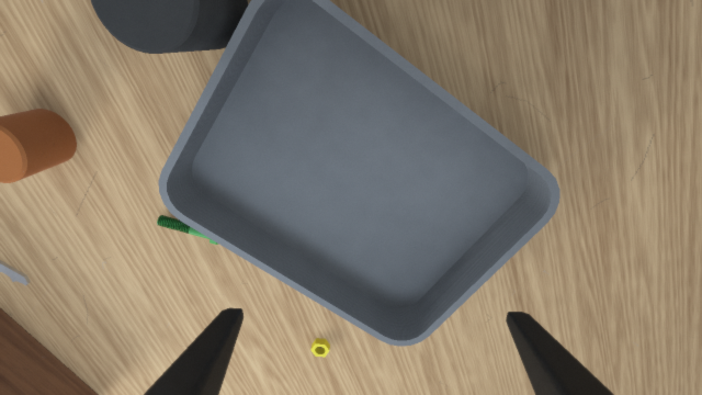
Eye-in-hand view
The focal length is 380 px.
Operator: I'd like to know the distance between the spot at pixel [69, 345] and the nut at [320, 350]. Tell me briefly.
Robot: Estimated: 0.16 m.
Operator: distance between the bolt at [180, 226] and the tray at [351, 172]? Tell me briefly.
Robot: Close to 0.09 m.
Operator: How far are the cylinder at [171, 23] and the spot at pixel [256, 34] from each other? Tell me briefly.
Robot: Just about 0.04 m.
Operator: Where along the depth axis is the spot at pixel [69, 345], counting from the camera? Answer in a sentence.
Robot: Its depth is about 0.24 m.
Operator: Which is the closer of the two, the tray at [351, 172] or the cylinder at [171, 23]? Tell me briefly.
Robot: The cylinder.
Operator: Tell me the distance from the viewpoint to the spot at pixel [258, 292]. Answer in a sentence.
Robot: The depth is 0.22 m.
